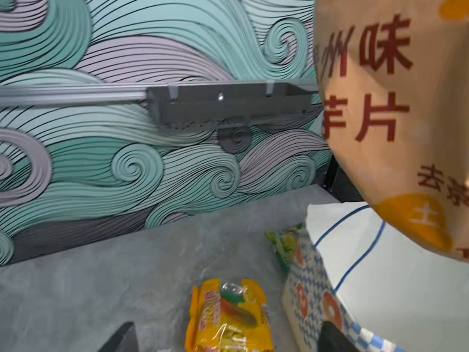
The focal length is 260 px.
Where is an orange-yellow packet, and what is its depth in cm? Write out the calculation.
Position in the image: (228, 333)
Opposite edges: (189, 321), (268, 320)
Apparent size = √((268 − 189)² + (321 − 320)²) = 79 px
Real size ≈ 15.2 cm
Depth = focal length × real size ÷ apparent size = 260 × 15.2 ÷ 79 = 50.0 cm
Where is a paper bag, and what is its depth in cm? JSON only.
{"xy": [459, 41], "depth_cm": 10.6}
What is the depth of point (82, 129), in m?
0.61
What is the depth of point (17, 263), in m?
0.68
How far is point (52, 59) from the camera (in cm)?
51.8
